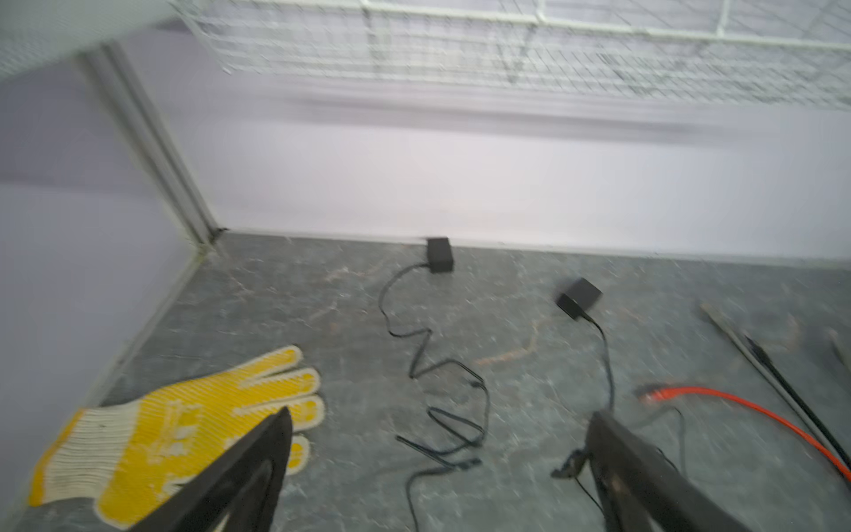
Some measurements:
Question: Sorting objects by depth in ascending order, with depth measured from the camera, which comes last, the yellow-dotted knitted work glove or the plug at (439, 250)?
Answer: The plug.

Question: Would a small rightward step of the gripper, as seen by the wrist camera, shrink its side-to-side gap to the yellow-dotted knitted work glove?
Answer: No.

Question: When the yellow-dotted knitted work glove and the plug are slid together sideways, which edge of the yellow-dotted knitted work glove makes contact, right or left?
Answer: Right.

